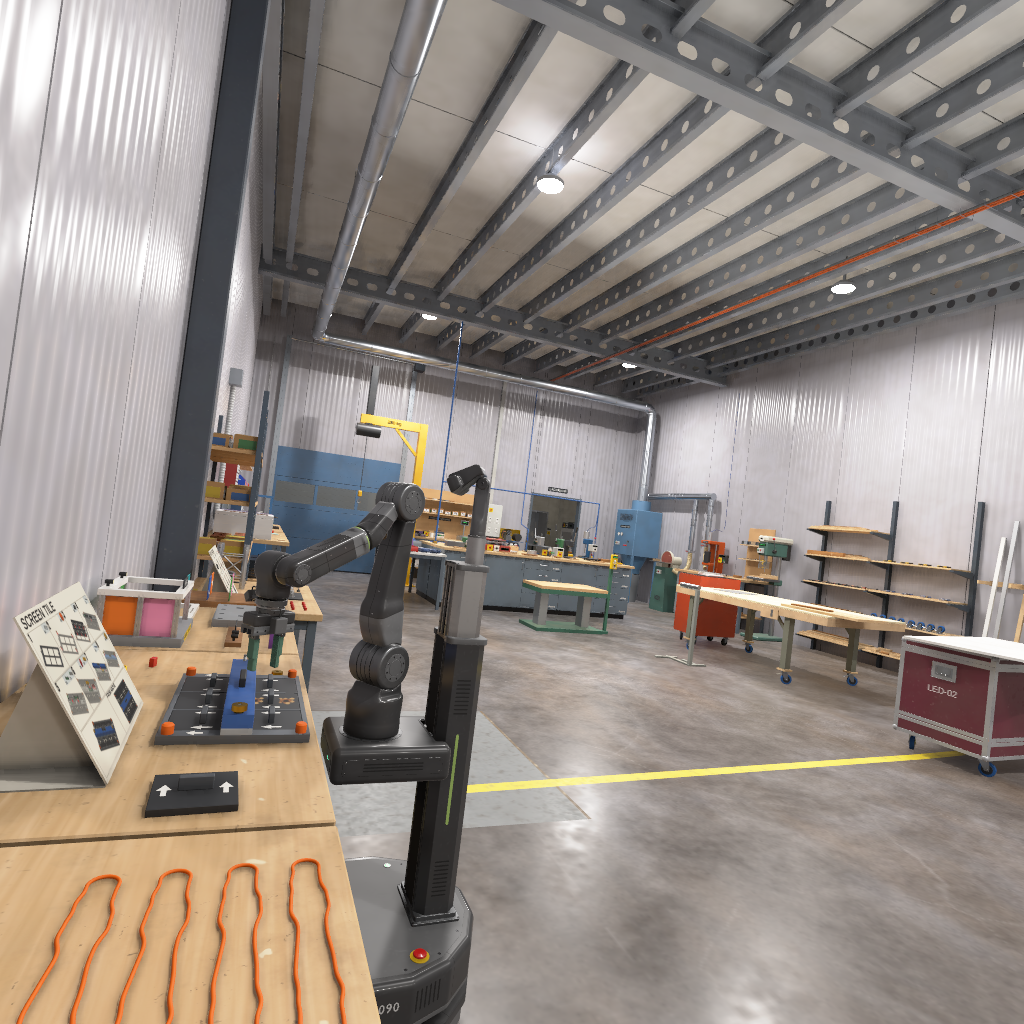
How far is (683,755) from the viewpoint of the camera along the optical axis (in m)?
3.95

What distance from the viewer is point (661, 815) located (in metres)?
3.04

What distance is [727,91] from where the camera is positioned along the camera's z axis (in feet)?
14.40

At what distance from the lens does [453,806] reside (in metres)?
1.66

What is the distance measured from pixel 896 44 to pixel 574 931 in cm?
584.7

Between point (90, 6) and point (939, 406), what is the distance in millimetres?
9518

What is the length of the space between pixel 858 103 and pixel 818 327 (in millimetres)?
5833

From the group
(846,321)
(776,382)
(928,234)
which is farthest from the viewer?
(776,382)

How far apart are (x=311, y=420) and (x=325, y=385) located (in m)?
0.75

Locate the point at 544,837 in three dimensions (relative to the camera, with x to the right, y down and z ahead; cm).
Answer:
(14.0, 140.2, 267.9)

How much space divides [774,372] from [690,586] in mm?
5784

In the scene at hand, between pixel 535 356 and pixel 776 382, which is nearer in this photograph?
pixel 776 382

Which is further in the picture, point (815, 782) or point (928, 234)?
point (928, 234)

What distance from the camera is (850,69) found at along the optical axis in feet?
15.48

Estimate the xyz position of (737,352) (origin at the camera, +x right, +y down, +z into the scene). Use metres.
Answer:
(4.079, -2.885, 11.249)

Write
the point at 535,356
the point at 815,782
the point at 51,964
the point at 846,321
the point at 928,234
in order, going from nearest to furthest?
the point at 51,964 < the point at 815,782 < the point at 928,234 < the point at 846,321 < the point at 535,356

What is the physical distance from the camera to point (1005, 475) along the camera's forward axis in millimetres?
7388

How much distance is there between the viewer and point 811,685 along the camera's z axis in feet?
22.05

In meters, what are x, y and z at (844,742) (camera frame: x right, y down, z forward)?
(2.507, 1.738, 4.688)

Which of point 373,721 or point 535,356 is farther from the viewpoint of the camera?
point 535,356

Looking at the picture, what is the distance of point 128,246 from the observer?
187.5 cm

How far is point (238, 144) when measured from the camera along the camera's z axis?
320.8cm

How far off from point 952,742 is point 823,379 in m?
7.05
